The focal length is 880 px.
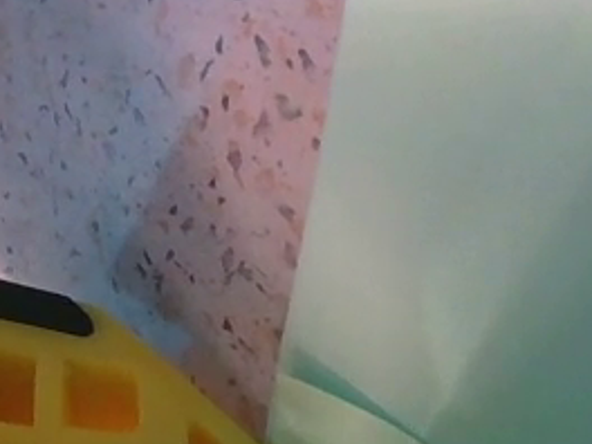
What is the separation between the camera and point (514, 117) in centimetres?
8.5

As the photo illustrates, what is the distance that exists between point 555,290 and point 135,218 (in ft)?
0.23

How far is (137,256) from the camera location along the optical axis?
0.443ft

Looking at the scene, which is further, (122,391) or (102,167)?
(102,167)

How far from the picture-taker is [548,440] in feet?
0.29

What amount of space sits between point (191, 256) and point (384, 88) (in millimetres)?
43

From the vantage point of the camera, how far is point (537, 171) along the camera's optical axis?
0.278 ft

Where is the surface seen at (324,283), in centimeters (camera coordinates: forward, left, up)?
(10.8, -0.3, -0.8)

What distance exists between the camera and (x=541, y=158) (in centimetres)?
8.4

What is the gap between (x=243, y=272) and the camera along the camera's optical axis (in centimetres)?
11.8

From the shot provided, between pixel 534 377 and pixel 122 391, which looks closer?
pixel 534 377

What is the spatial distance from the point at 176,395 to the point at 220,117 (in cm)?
3.7

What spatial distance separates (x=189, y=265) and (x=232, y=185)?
17 mm

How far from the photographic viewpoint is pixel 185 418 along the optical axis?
0.371 ft

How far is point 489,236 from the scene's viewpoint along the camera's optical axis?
89 millimetres

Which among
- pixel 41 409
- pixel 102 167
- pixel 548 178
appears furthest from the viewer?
pixel 102 167

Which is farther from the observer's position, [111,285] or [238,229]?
[111,285]

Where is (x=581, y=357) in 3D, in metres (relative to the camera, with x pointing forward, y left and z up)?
(0.084, -0.027, -0.013)

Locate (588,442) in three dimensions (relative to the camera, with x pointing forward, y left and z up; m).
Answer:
(0.084, -0.028, -0.021)

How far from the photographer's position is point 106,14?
0.420 ft

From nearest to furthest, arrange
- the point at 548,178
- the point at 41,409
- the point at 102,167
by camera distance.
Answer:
the point at 548,178 → the point at 41,409 → the point at 102,167

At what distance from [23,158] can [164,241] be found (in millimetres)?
40
